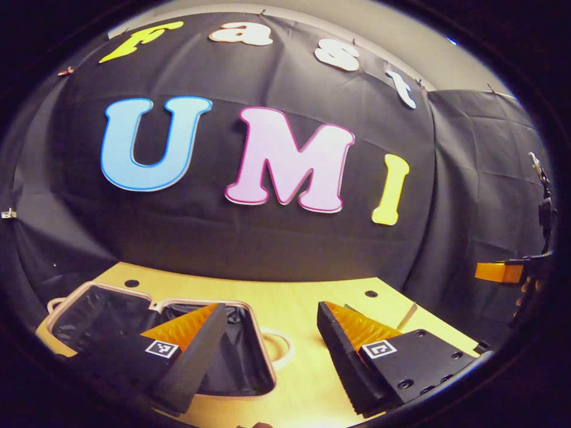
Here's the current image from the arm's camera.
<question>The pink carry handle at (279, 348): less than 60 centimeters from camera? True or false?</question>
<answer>true</answer>
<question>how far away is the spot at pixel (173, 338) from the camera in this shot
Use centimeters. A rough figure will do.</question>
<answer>approx. 7 centimeters</answer>
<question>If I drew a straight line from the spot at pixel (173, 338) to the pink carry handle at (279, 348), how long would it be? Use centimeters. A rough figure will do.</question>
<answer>approx. 40 centimeters</answer>
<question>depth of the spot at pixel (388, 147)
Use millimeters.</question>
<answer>approx. 596 millimeters</answer>
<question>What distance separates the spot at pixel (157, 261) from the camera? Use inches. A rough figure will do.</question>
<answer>approx. 21 inches</answer>
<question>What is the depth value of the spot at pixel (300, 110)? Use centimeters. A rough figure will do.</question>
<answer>approx. 49 centimeters</answer>
